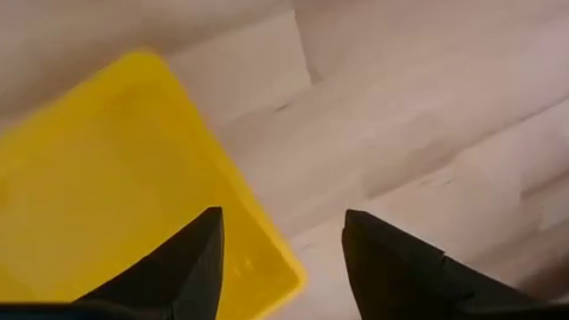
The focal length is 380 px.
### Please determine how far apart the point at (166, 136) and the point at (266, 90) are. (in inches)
2.1in

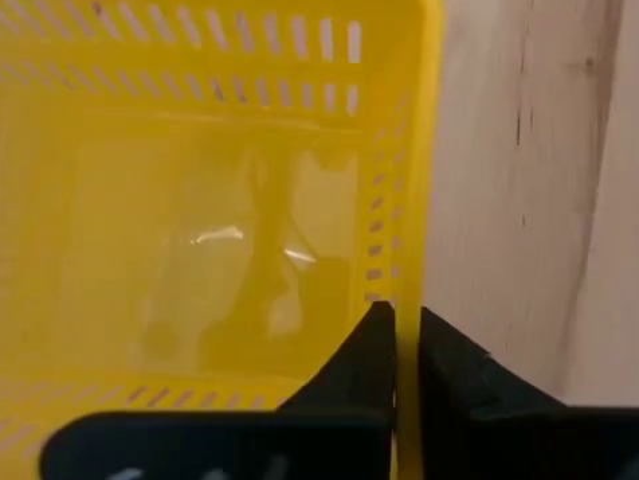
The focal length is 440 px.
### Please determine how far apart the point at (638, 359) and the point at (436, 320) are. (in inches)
3.6in

